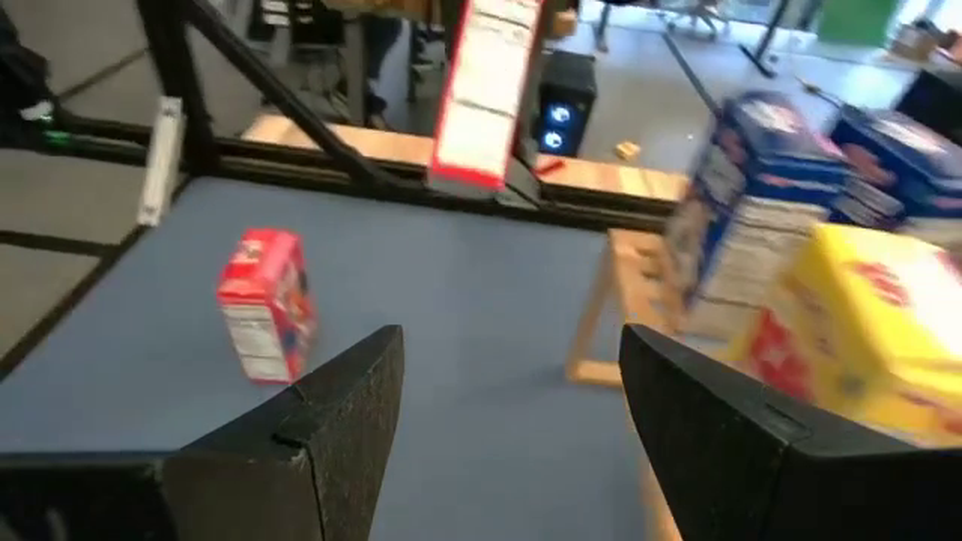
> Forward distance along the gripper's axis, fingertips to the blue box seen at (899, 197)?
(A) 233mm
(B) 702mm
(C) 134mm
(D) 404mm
C
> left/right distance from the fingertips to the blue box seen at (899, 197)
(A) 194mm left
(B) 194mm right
B
